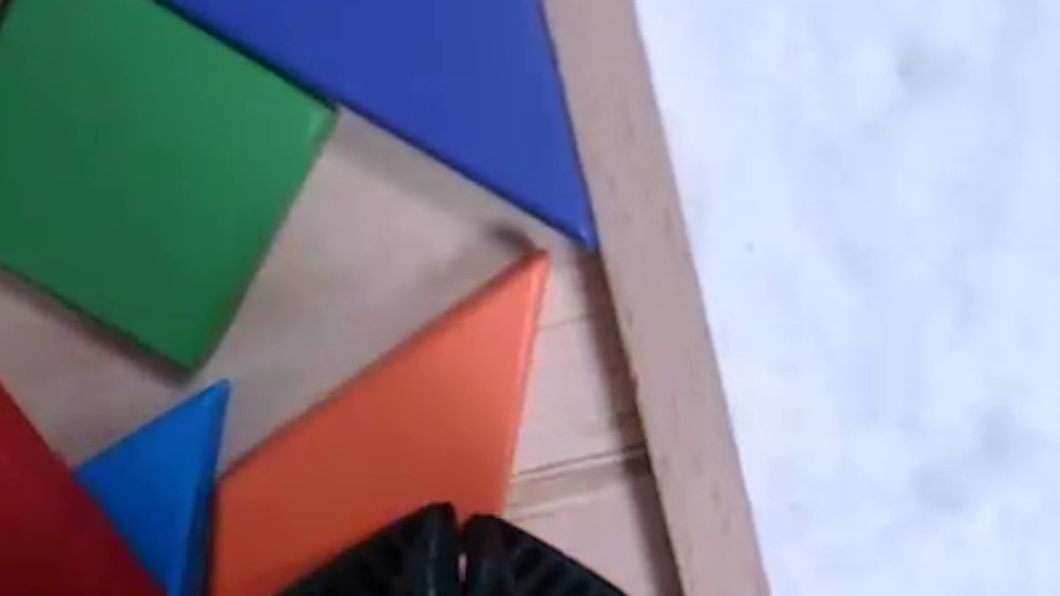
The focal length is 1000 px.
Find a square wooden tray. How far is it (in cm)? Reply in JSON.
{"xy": [659, 337], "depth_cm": 12.1}
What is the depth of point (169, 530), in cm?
13.2
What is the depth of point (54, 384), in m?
0.132
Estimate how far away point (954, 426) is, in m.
0.128
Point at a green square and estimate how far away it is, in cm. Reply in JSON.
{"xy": [131, 153], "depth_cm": 11.5}
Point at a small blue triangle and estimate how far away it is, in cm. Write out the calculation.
Position in the image: (162, 486)
Edge pixels: (85, 486), (211, 502)
Size in pixels = sqrt((211 - 85)**2 + (502 - 486)**2) = 127 px
True size ~ 1.6 cm
Distance from the camera = focal length * true size / size in pixels = 1000 * 1.6 / 127 = 12.6 cm
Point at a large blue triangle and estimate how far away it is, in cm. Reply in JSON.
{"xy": [362, 18], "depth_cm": 11.1}
